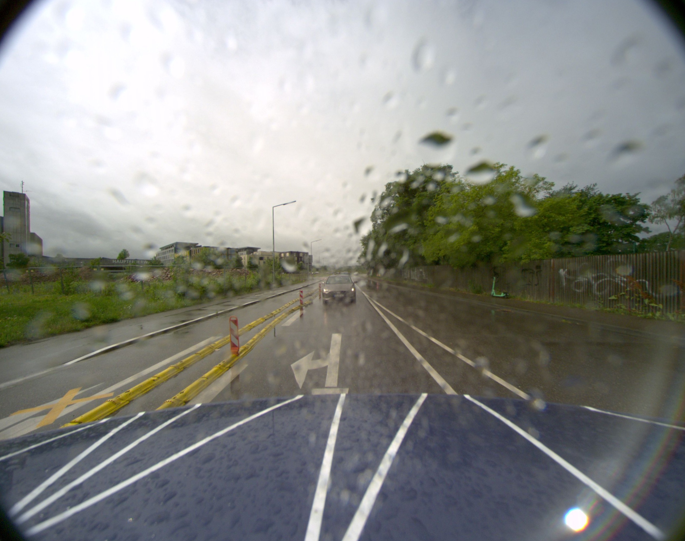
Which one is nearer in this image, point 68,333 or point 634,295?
point 68,333

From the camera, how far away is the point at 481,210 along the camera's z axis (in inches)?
577

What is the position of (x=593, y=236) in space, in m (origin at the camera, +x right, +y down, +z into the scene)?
(46.81, -6.36, 44.80)

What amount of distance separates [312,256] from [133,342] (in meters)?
41.0

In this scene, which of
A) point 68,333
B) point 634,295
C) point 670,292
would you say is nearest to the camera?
point 68,333

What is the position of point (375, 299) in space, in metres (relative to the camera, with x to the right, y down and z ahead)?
(2.02, 1.78, 14.61)

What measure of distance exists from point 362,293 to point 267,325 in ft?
38.5

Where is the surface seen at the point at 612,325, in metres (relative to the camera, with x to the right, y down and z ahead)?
(7.90, 1.62, 7.02)

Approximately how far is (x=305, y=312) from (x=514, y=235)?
47.2ft

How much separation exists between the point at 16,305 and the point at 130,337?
11802mm

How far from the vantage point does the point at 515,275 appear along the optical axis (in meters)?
13.0

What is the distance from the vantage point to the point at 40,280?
96.3 ft

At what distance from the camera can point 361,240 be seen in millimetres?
64669

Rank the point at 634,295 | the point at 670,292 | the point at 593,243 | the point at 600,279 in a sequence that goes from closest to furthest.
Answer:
the point at 670,292 → the point at 634,295 → the point at 600,279 → the point at 593,243

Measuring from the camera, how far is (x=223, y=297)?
1529cm

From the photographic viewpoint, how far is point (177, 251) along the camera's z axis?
12.4 meters

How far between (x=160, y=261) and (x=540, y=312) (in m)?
76.9

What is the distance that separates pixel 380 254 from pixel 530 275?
21556 millimetres

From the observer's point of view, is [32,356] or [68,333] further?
[68,333]

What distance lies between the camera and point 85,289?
614 inches

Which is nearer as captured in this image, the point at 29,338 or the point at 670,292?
the point at 29,338

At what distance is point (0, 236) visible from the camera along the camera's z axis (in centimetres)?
925

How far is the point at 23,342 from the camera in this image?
5657 millimetres
